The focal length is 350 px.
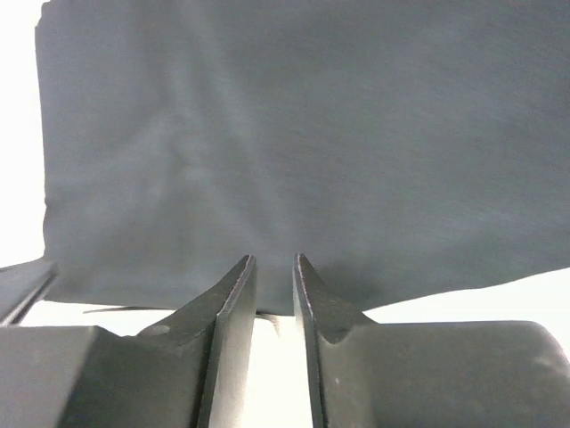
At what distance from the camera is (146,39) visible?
29.4cm

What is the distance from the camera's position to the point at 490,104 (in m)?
0.16

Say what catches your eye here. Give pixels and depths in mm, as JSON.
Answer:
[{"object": "mat", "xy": [293, 133], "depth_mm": 213}]

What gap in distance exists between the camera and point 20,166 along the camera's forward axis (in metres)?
0.42

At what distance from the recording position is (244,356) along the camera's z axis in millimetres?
128

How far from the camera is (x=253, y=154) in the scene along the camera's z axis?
9.16 inches

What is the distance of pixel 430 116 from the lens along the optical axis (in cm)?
17.7

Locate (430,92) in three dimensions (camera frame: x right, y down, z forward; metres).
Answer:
(0.073, -0.063, 0.178)

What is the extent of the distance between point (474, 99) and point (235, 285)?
0.14 meters

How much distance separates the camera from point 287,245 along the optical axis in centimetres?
21.5

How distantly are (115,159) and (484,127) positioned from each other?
0.29 m

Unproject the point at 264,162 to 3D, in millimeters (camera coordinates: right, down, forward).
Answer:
(-14, -35, 227)

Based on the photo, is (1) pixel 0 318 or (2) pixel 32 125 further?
(2) pixel 32 125

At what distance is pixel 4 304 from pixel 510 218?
1.006ft

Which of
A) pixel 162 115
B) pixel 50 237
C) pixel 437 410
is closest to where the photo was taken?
pixel 437 410

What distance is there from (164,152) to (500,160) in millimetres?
229

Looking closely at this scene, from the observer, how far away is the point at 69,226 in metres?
0.36

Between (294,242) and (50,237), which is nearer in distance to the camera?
(294,242)
